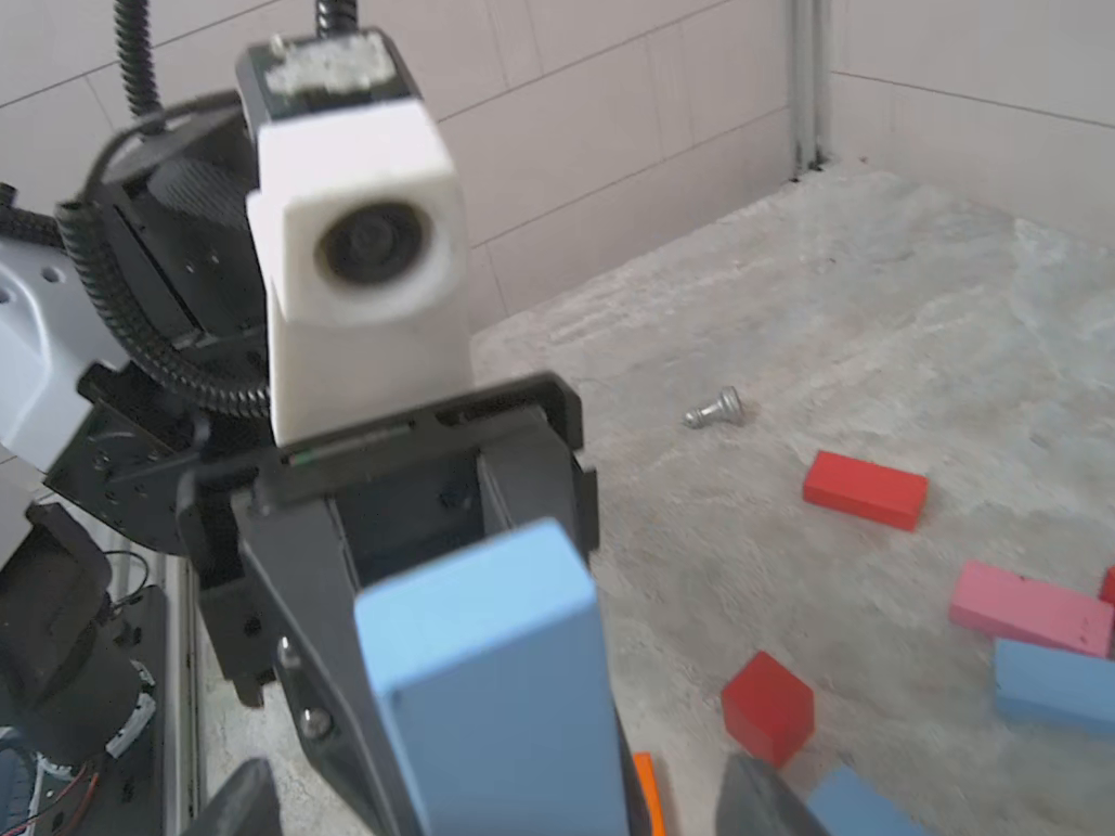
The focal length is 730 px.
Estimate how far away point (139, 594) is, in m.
0.542
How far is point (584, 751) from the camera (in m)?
0.102
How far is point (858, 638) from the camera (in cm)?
37.5
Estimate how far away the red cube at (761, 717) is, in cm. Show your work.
Physical size ≈ 3.9 cm
Opposite edges: (738, 743), (798, 679)
Apparent size = √((798 − 738)² + (743 − 679)²) = 88 px
Depth = focal length × physical size ÷ apparent size = 730 × 3.9 ÷ 88 = 32.4 cm
